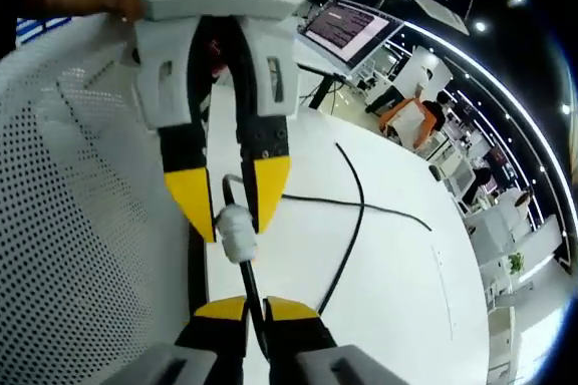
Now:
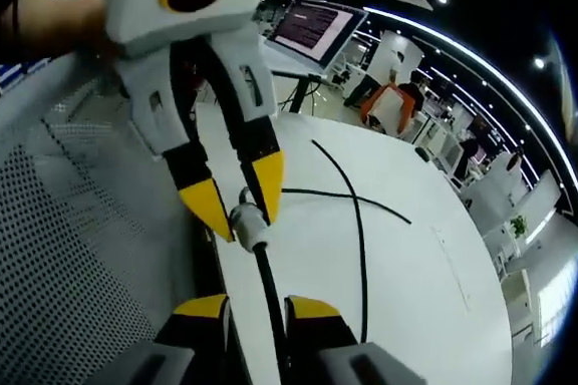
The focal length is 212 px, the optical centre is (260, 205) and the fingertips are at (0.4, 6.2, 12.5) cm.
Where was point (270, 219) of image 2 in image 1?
[260, 226]
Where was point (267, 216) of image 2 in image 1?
[257, 222]
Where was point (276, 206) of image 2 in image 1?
[271, 213]
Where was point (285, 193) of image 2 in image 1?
[285, 198]
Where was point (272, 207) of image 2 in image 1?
[265, 213]
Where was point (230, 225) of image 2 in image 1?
[213, 223]
